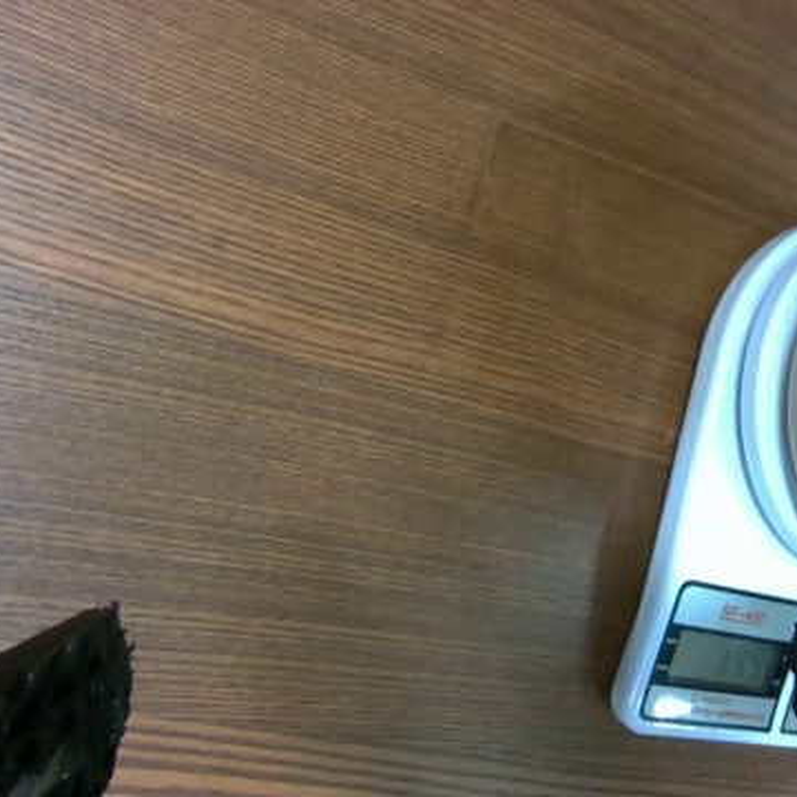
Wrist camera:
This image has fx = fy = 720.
How far is the scale @ (751, 574) laterally from where the fingertips are? Roughly is fine. Reply in plain English. Answer: The side offset from the fingertips to the scale @ (751, 574) works out to 103mm to the right.
Please estimate how far the scale @ (751, 574) lies ahead of the gripper tips along its pointing axis. Roughly is fine. Reply in plain English. Answer: Measured along the approach axis, the fingertips are short of the scale @ (751, 574) by 144mm.
